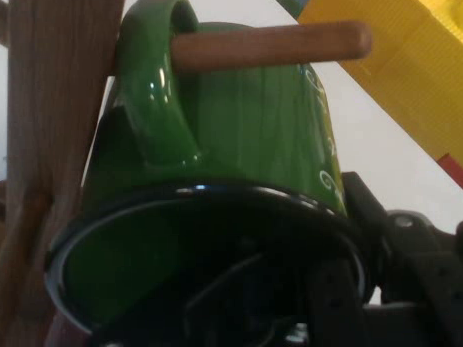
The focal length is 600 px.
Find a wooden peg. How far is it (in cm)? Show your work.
Pixel: (277, 45)
Opposite edges: (171, 53), (371, 38)
Apparent size = √((371 − 171)² + (53 − 38)²) = 201 px
True size ≈ 4.6 cm
Distance from the camera = focal length × true size ÷ apparent size = 600 × 4.6 ÷ 201 = 13.7 cm
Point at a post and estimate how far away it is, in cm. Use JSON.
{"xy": [67, 37], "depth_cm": 13.1}
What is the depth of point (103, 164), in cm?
14.8
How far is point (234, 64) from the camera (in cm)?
14.0
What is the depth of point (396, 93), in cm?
91.1
